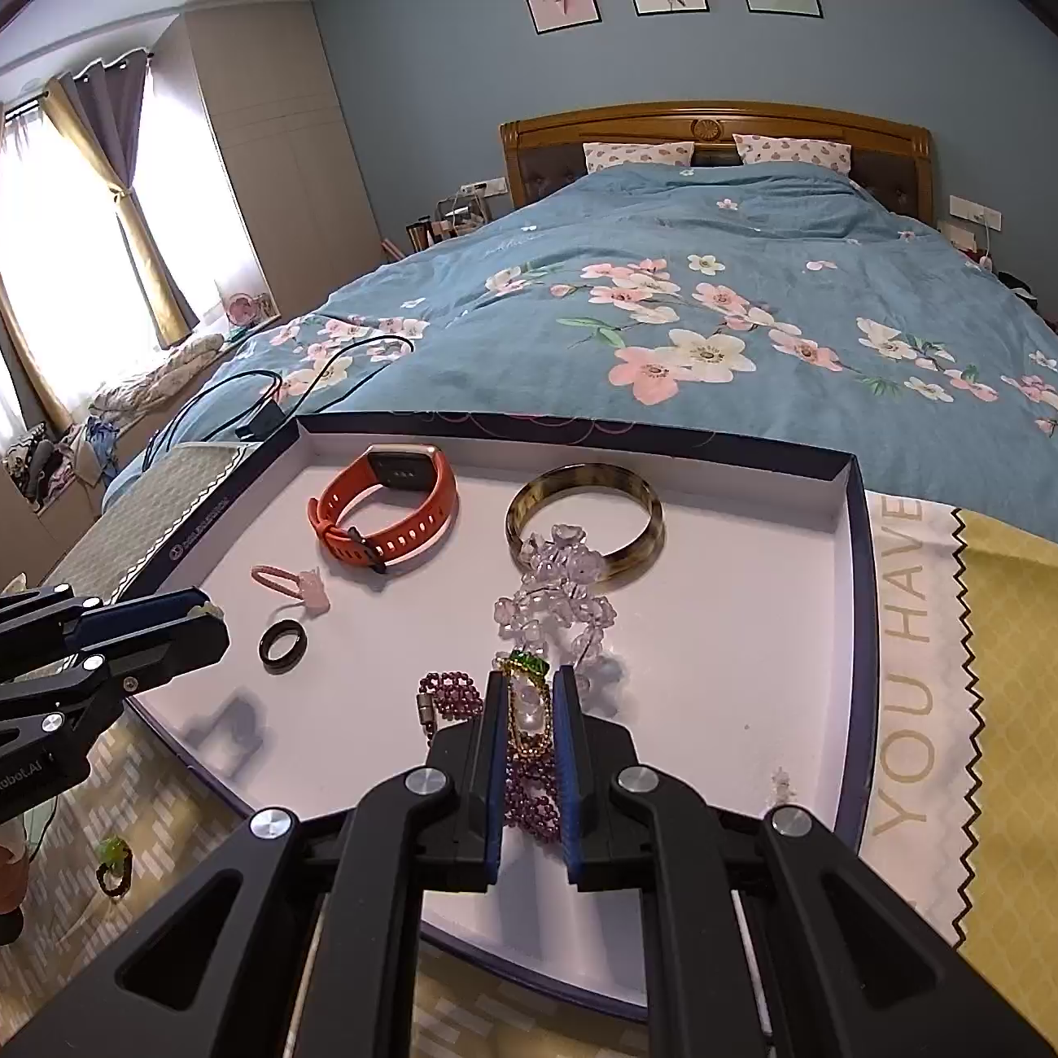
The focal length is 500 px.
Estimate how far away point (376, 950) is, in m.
0.04
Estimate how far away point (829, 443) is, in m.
0.32
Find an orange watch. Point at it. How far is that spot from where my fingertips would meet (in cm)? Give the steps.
Where the fingertips would meet: pixel (530, 701), depth ≈ 12.9 cm
Orange watch: pixel (412, 468), depth ≈ 22.7 cm
Ahead = object depth - fingertip depth = 22.7 - 12.9 = 9.8 cm
Right of the fingertips ≈ -5.4 cm
Down from the fingertips ≈ -8.1 cm
Distance = √(ahead² + right² + down²) = √(9.8² + (-5.4)² + (-8.1)²) = 13.8 cm
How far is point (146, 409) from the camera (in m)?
1.53
